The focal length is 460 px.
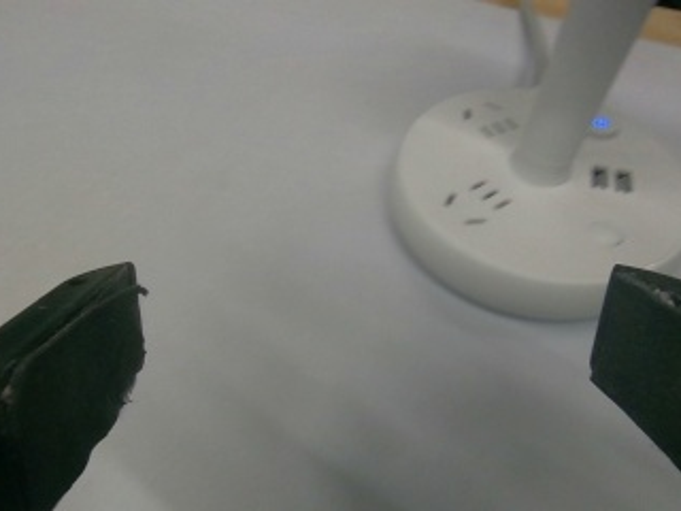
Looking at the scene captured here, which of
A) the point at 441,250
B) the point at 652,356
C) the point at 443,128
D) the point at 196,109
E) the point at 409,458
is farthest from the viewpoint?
the point at 196,109

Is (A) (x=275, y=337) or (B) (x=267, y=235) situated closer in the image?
(A) (x=275, y=337)

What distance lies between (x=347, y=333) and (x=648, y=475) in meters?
0.11

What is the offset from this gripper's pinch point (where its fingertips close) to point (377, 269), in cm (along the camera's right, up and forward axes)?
(1.2, 0.1, 8.5)

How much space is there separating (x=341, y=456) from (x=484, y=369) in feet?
0.20

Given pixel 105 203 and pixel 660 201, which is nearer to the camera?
pixel 660 201

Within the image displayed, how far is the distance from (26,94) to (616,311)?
330 millimetres

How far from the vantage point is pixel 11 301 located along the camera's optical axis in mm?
188

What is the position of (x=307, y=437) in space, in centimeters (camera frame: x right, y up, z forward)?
(-1.1, -6.2, 15.6)

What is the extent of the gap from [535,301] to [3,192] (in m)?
0.25

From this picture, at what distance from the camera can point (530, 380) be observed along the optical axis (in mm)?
169

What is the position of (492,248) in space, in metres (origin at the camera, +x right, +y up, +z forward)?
(0.054, 0.003, 0.168)

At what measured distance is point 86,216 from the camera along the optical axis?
0.22m

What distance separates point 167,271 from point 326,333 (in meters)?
0.07

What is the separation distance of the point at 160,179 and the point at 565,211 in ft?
0.61

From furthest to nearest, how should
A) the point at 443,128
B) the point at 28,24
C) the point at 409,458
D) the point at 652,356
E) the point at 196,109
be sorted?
1. the point at 28,24
2. the point at 196,109
3. the point at 443,128
4. the point at 409,458
5. the point at 652,356

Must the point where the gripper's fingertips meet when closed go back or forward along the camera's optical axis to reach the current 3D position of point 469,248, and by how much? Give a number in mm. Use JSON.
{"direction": "forward", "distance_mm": 56}

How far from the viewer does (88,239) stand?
0.21 m

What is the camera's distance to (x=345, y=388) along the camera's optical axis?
16.6 cm

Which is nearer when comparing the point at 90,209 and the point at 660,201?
the point at 660,201

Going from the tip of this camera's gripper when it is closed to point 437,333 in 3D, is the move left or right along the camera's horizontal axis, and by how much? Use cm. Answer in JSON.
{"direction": "right", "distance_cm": 3.4}

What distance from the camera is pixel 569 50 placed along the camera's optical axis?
14.7 cm

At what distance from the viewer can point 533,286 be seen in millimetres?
163

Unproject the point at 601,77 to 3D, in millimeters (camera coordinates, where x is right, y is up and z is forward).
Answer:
(83, 56, 150)

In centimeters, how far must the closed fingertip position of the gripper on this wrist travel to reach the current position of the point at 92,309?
6.0

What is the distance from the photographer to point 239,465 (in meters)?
0.15

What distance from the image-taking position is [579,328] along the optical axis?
18.1 centimetres
